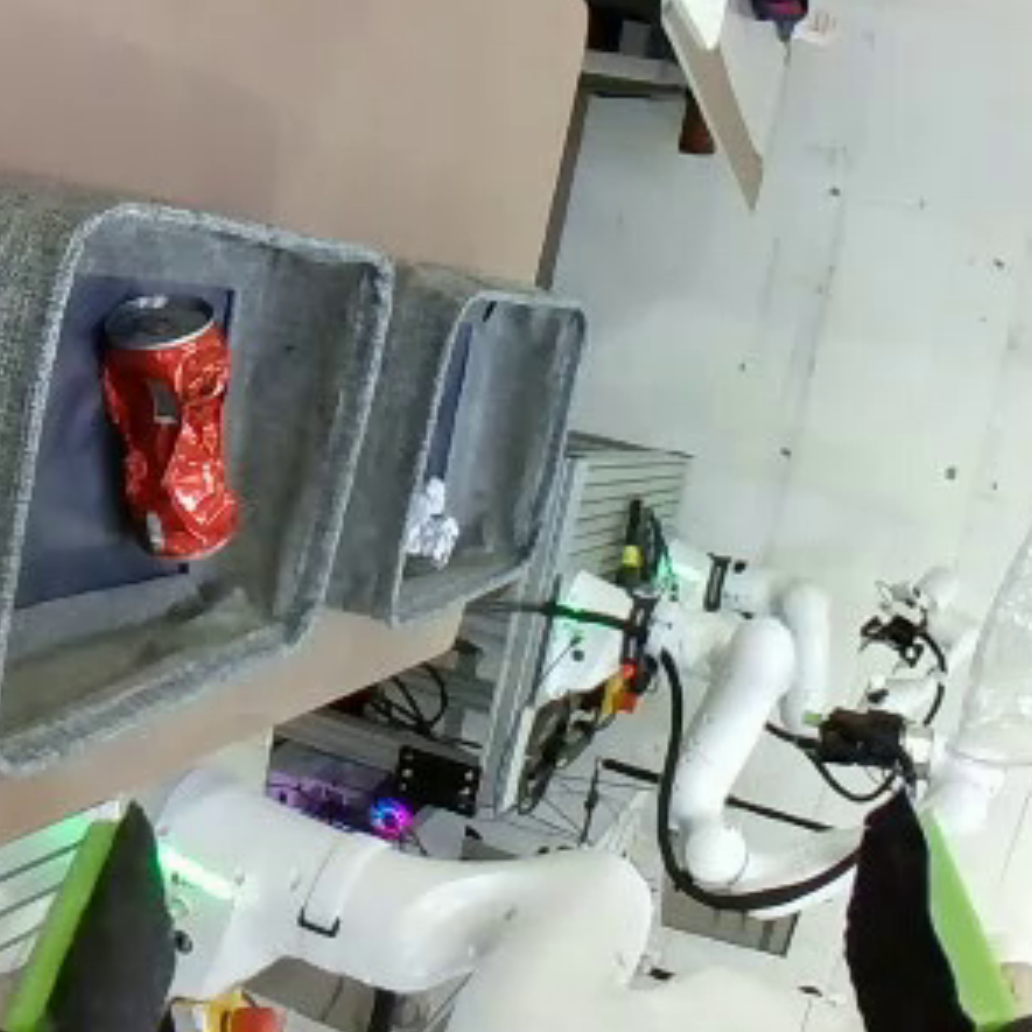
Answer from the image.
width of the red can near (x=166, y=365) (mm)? Looks like 49 mm.
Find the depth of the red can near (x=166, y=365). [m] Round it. Somewhere near 0.55 m.
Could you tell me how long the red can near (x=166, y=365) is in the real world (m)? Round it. That's around 0.13 m.
